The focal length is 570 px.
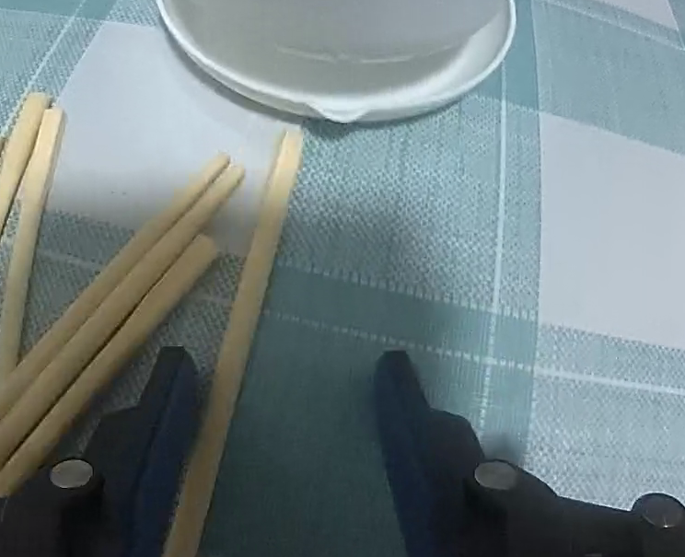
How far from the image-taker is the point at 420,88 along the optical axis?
0.14 m

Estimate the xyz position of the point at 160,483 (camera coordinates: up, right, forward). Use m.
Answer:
(-0.034, -0.028, 0.084)

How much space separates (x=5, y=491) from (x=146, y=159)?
3.42 inches

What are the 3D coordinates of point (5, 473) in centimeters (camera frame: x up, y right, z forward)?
(-4.3, -6.9, 9.9)

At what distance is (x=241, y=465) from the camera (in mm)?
111

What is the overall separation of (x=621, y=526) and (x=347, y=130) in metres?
0.11

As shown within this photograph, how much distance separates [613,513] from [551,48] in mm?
148

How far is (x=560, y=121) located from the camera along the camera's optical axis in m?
0.16

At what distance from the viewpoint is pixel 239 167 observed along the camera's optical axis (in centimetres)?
13.7

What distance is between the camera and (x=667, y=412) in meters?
0.13

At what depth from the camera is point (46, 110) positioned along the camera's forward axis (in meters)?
0.14

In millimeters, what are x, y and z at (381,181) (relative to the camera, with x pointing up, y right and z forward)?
(24, 10, 141)

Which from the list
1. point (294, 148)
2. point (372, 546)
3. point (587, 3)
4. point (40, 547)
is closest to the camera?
point (40, 547)

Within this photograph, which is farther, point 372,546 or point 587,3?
point 587,3

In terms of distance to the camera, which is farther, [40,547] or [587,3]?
[587,3]

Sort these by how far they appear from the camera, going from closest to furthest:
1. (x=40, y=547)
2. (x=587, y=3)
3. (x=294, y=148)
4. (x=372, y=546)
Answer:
1. (x=40, y=547)
2. (x=372, y=546)
3. (x=294, y=148)
4. (x=587, y=3)

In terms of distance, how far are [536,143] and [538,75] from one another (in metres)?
0.03

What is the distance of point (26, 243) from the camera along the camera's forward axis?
0.12m

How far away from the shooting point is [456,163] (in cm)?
14.6

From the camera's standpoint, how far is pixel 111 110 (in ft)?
0.46

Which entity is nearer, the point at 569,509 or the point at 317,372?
the point at 569,509

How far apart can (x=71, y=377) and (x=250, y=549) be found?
2.04 inches
